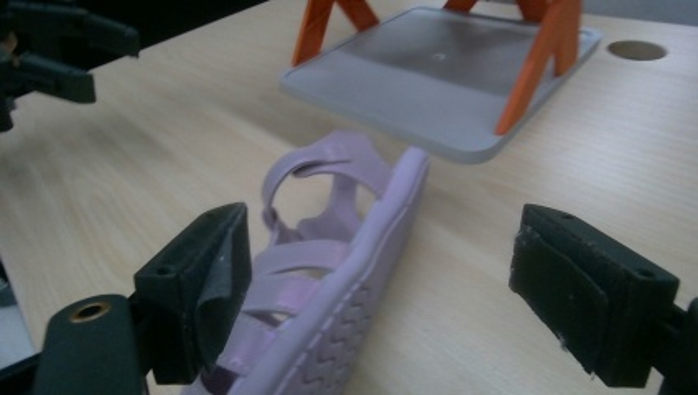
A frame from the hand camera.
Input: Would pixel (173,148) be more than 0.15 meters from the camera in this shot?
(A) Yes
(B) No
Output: A
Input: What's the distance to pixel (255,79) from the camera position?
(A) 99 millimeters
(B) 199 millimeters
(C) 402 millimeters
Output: C
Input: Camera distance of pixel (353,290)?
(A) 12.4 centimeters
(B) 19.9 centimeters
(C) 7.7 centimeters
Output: A
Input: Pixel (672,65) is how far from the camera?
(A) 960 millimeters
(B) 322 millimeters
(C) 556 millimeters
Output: B
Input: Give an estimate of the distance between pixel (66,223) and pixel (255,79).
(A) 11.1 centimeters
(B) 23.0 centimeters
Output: B
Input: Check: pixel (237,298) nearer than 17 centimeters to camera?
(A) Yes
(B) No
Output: A
